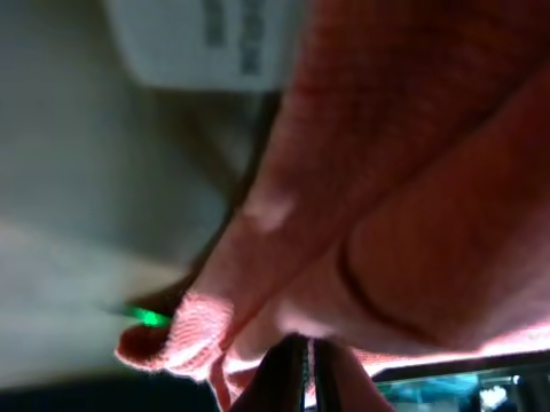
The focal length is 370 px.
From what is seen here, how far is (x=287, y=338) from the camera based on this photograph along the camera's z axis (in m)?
0.08

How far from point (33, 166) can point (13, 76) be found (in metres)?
0.01

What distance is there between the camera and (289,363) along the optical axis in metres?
0.07

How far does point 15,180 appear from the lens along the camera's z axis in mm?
37

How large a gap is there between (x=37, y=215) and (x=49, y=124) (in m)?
0.01

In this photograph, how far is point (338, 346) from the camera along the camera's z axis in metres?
0.07

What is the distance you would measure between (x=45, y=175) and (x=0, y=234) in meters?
0.02

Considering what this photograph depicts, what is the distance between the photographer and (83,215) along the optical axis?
0.142ft

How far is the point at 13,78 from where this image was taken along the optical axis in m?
0.03

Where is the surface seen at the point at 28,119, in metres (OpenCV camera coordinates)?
(-0.020, -0.007, 0.032)

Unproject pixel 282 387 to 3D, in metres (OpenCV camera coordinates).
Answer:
(0.001, 0.030, 0.061)

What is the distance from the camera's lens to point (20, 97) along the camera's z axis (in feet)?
0.10

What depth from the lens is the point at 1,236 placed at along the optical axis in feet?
0.15
